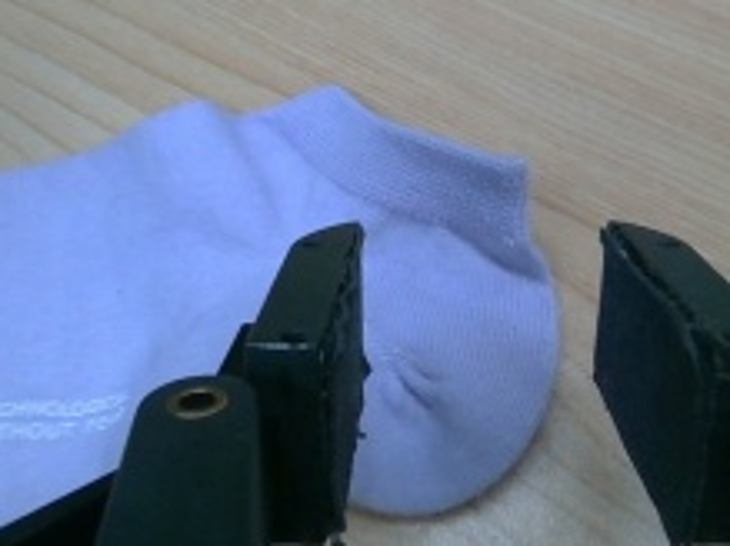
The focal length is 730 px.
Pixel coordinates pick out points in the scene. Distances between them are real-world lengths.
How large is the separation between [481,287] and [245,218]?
0.165 ft

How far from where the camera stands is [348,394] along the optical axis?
0.268 feet

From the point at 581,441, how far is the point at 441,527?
2.8 cm

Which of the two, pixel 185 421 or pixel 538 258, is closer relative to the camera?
pixel 185 421

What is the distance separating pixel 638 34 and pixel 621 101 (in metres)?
0.023

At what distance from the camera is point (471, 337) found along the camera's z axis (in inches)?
4.75

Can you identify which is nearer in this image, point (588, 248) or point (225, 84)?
point (588, 248)

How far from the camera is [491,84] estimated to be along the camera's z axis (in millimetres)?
169

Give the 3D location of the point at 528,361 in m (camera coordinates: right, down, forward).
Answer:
(0.029, 0.016, 0.127)

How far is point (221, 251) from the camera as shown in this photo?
5.58 inches

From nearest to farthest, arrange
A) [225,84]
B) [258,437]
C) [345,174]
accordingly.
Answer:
[258,437] → [345,174] → [225,84]

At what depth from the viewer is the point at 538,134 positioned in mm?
159

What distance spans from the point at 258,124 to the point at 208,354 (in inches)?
2.54

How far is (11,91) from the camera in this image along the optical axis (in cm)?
18.7

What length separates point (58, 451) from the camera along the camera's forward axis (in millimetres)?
133

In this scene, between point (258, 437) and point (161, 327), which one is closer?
point (258, 437)

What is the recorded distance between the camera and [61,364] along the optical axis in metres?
0.142

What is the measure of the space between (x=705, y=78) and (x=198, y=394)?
0.144 m

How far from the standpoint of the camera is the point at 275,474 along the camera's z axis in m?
0.073

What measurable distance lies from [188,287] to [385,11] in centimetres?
9.4

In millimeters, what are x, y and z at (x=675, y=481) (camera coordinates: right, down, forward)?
(33, 22, 76)

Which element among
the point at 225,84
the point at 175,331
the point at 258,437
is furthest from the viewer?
the point at 225,84

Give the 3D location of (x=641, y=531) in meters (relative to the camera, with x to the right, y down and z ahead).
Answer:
(0.045, 0.042, 0.116)
